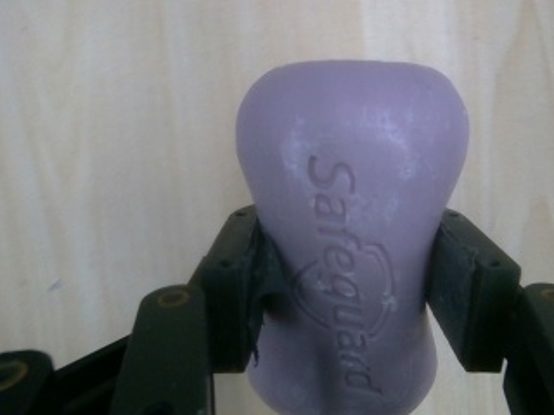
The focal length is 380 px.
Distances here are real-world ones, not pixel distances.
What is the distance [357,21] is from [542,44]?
7.6 centimetres

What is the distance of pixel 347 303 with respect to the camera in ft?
0.256

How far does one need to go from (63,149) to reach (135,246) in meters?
0.050

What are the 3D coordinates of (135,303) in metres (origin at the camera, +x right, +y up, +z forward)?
(-0.058, -0.040, 0.162)

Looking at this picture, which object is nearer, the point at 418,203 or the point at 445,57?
the point at 418,203

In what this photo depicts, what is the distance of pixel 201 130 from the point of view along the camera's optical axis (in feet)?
0.513

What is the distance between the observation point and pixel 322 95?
69 millimetres

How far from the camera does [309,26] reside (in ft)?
0.495

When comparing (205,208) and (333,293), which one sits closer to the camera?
(333,293)

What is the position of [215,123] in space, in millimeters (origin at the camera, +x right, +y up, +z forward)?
(-25, 34, 156)

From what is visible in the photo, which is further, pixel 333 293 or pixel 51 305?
pixel 51 305

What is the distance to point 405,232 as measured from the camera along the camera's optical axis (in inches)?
2.91

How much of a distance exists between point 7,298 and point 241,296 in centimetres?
14.4

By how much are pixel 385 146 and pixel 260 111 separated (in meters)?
0.025

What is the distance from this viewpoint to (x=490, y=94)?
0.145 m

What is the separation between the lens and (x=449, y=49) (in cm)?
14.6

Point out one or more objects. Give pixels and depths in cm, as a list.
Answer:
- purple soap bar (350,225): 7.2 cm

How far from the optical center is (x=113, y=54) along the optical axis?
0.520 feet
